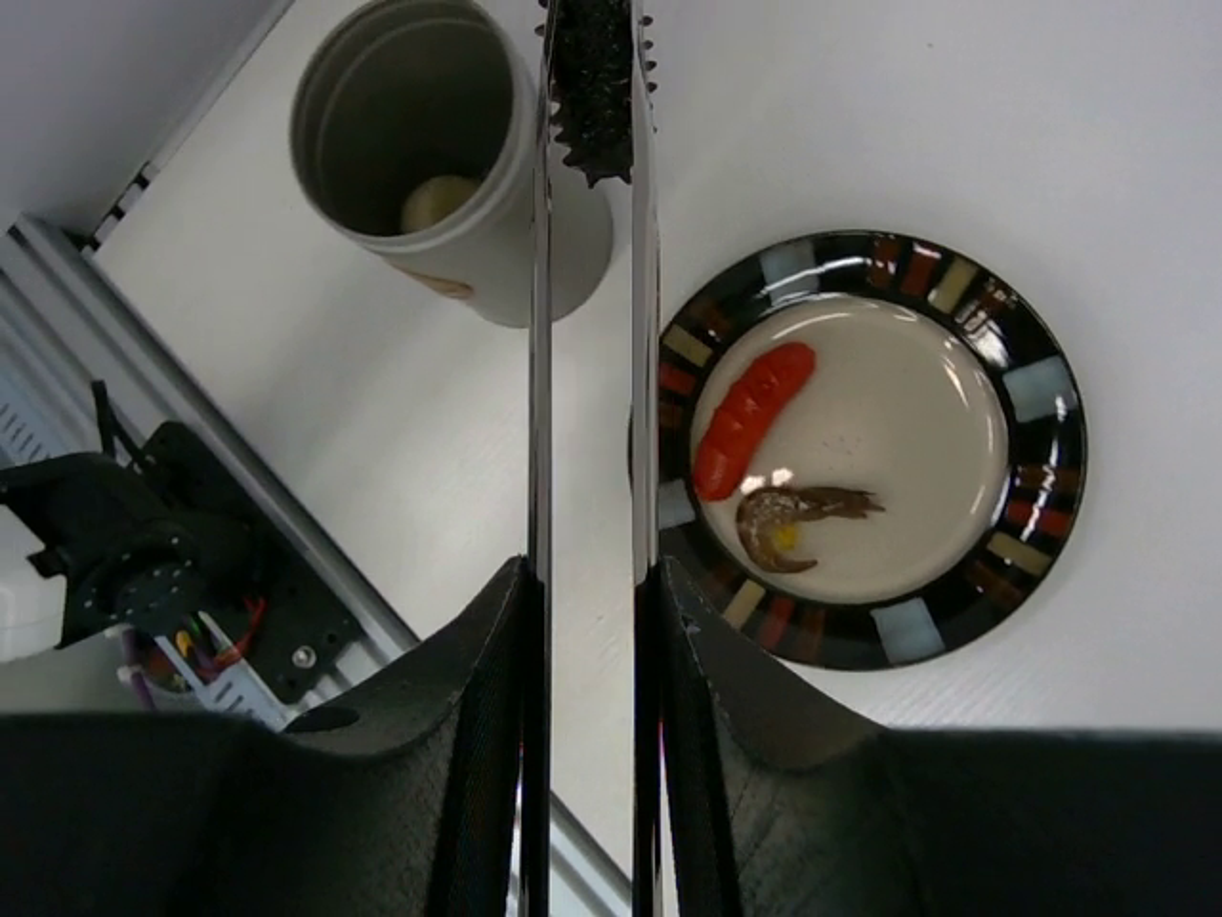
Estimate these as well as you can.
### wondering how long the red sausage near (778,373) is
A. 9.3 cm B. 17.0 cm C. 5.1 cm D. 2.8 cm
A

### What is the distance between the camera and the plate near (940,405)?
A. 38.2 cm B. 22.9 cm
A

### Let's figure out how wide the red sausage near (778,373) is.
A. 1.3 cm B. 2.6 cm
B

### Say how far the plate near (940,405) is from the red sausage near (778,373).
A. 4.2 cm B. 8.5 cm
B

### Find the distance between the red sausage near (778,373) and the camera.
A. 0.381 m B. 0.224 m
A

